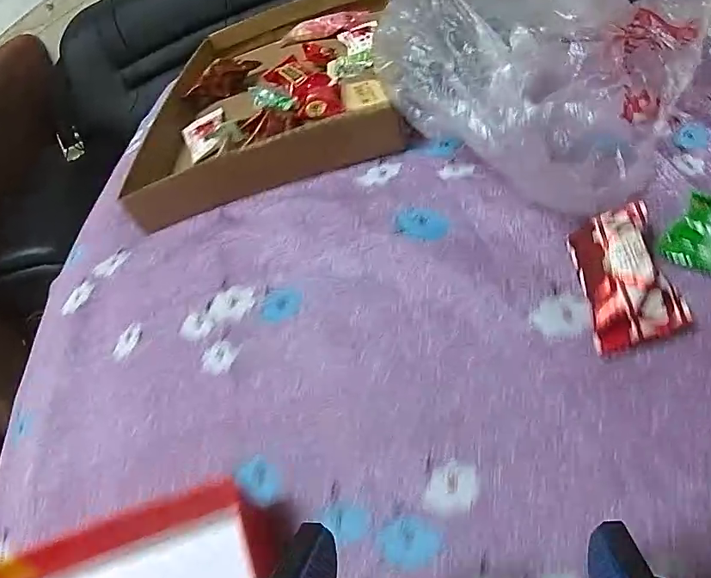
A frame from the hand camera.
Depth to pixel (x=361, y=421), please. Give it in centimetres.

About 21.0 centimetres

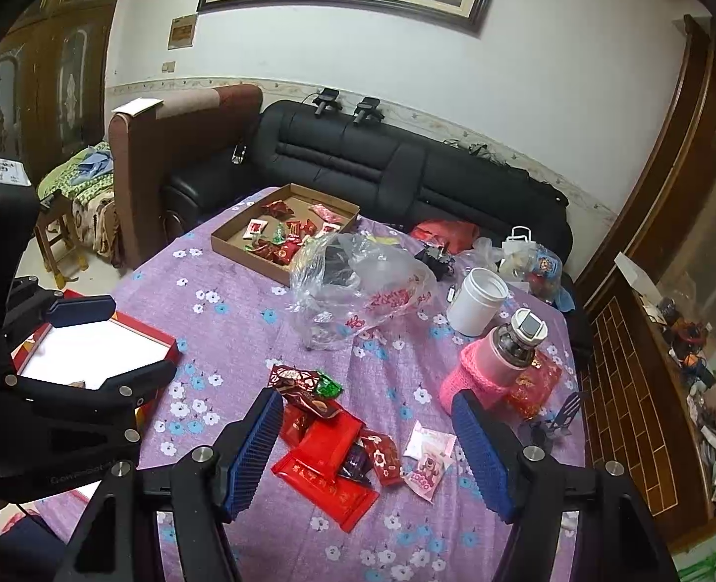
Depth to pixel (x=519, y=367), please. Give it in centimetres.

About 31.4 centimetres

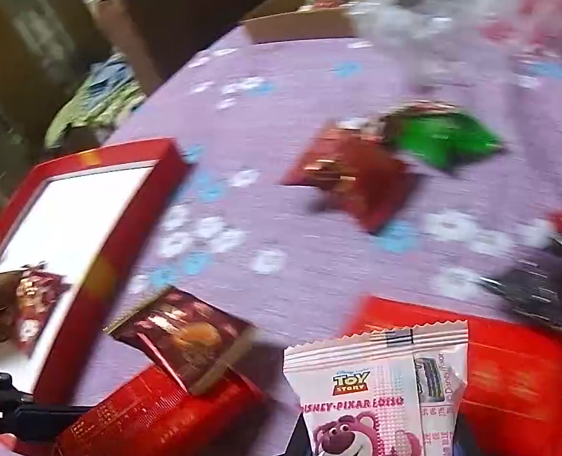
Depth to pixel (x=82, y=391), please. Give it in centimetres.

About 23.7 centimetres

